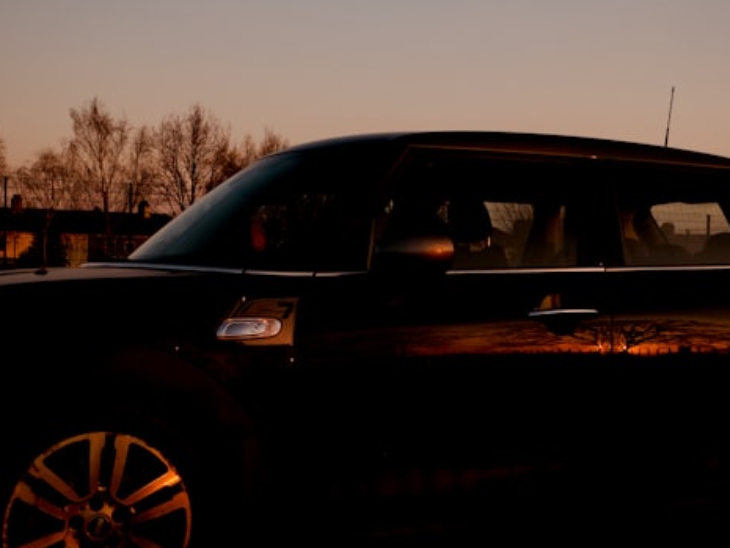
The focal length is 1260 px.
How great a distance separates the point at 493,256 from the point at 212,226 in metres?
1.06

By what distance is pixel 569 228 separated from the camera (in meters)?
4.81

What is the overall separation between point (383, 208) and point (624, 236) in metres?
1.06

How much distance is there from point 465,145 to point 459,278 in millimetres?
570

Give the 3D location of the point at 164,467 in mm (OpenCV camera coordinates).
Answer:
(-622, 598, 3886)

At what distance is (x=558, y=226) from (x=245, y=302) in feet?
4.56

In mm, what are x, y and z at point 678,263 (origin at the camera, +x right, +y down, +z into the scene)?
(1250, -44, 4973)

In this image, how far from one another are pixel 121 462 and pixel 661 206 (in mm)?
2450

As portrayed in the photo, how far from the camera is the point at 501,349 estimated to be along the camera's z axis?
4.34 m

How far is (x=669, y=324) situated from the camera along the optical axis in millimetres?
4729

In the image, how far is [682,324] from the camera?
4.76 m

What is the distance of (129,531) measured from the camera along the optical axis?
3.87 metres

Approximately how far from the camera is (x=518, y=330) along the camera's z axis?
4.39m

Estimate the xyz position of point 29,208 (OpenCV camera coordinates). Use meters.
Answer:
(-7.48, -1.46, 28.25)

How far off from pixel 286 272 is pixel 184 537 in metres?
0.93

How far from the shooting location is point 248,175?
5.10 meters

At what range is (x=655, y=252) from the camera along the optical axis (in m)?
4.94

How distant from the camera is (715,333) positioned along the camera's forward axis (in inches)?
191
